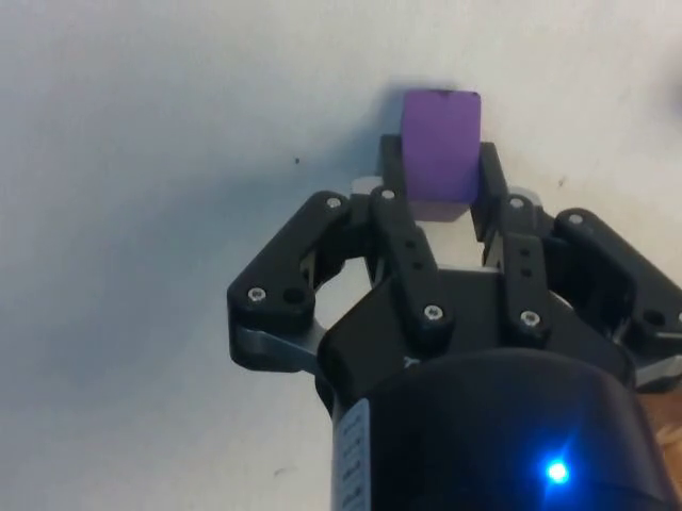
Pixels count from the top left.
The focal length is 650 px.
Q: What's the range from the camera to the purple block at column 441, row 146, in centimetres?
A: 23
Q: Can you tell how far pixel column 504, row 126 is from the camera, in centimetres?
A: 26
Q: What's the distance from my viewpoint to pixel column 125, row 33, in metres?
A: 0.24
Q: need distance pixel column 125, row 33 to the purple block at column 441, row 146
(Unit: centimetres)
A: 12
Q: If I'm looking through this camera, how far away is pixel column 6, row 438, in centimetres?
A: 39
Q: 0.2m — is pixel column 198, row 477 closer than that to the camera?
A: No.
